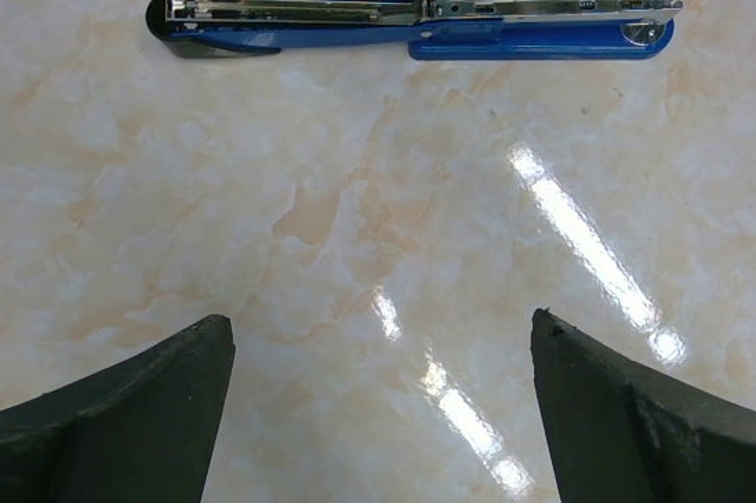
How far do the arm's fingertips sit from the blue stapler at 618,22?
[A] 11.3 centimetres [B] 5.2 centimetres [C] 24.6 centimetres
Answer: [C] 24.6 centimetres
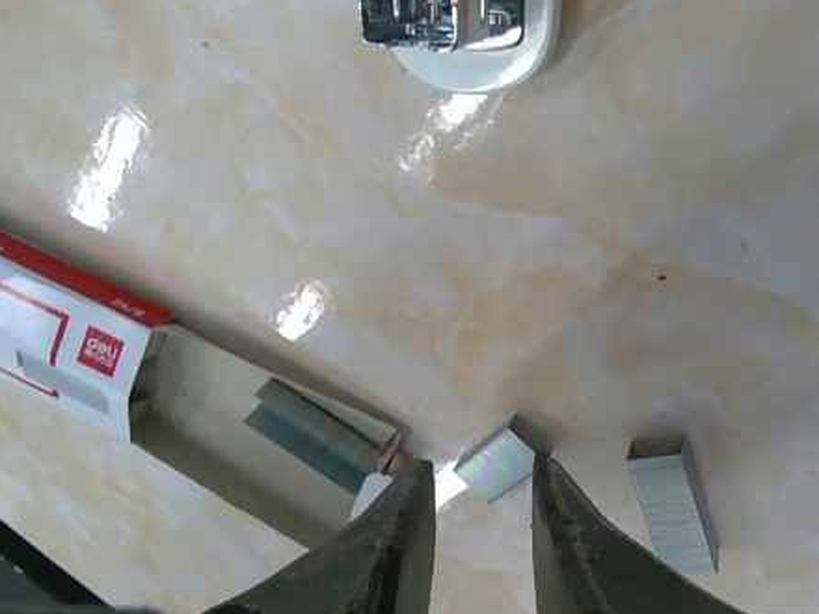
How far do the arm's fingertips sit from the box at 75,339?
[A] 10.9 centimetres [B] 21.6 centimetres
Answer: [A] 10.9 centimetres
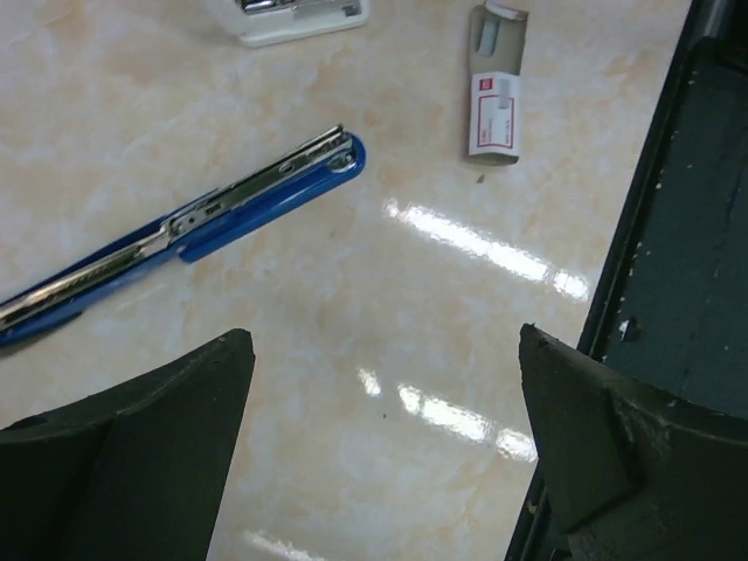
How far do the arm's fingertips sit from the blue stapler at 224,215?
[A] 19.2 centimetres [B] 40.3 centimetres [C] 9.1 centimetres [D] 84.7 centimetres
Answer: [A] 19.2 centimetres
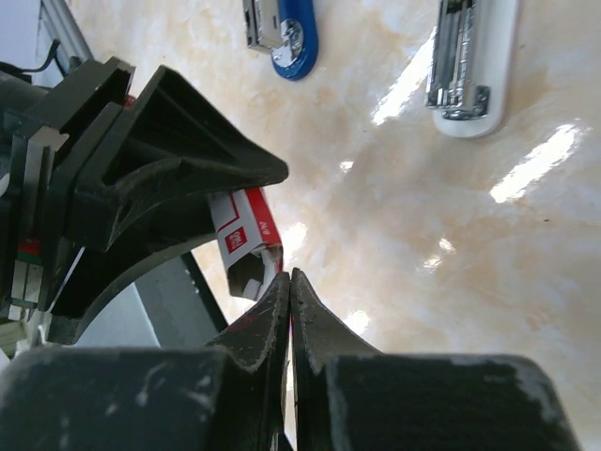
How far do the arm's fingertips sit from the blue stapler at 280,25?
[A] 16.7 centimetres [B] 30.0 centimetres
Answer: [A] 16.7 centimetres
